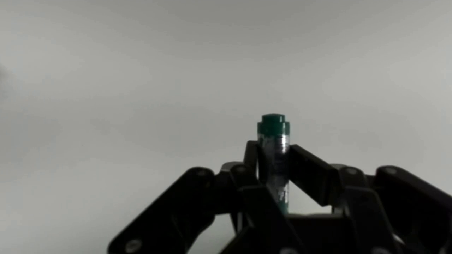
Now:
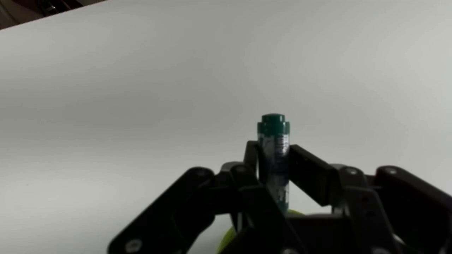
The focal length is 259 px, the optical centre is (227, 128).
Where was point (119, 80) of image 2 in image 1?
[177, 57]
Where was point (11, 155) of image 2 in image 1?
[70, 113]
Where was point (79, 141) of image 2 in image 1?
[133, 112]
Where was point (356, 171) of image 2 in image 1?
on the gripper
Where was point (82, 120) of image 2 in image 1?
[137, 91]
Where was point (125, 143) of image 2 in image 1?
[175, 121]
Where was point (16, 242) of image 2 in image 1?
[68, 194]
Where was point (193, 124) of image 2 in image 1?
[244, 115]
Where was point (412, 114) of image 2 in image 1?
out of view
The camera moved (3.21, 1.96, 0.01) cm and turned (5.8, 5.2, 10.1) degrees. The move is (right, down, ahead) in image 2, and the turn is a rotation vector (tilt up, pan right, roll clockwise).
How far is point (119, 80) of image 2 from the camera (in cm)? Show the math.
Match in image 1: (177, 57)
Lens distortion: small
Corrected for the turn = (177, 57) rotated by (-5.8, -5.2, -10.1) degrees = (144, 95)
Shift in x = 144 - 119 = 25 px
Pixels from centre = 144 - 227 = -83 px
Depth = (focal length * move right - pixels from centre * move ahead) / shift = (259 * 3.21 - (-83) * 0.01) / 25 = (831.39 - (-0.83)) / 25 = 832.22 / 25 = 33.3 cm
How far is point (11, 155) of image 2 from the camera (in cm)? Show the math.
Match in image 1: (70, 113)
Lens distortion: small
Corrected for the turn = (70, 113) rotated by (-5.8, -5.2, -10.1) degrees = (37, 171)
Shift in x = 37 - 11 = 26 px
Pixels from centre = 37 - 227 = -190 px
Depth = (focal length * move right - pixels from centre * move ahead) / shift = (259 * 3.21 - (-190) * 0.01) / 26 = (831.39 - (-1.9)) / 26 = 833.29 / 26 = 32.0 cm
